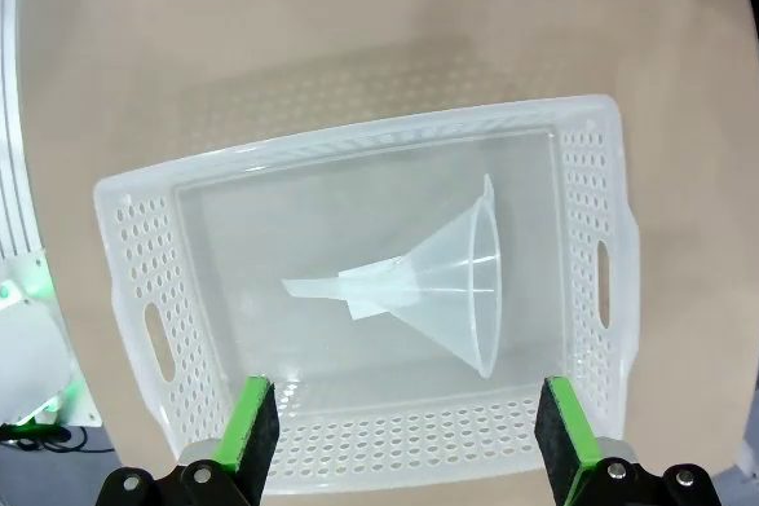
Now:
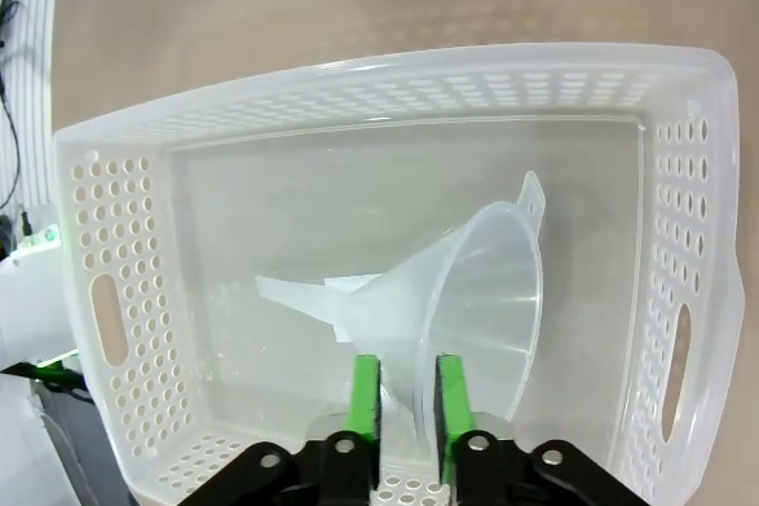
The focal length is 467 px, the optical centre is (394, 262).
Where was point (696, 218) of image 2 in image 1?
[599, 189]
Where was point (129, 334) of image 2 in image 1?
[174, 352]
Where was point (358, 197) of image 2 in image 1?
[358, 207]
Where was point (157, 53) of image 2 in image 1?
[153, 104]
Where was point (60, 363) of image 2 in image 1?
[34, 418]
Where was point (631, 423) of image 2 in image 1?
[574, 333]
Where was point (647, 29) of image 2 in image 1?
[549, 67]
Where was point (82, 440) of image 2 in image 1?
out of view
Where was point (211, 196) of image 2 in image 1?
[225, 222]
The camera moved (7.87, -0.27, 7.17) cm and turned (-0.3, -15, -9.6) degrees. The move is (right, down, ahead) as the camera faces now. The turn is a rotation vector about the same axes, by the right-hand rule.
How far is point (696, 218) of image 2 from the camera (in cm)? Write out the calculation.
Match in image 1: (599, 189)
Lens distortion: too large to triangulate
Estimated depth ≈ 13.0 cm
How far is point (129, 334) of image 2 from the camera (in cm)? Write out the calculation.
Match in image 1: (174, 352)
Lens distortion: too large to triangulate
Estimated depth ≈ 23.9 cm
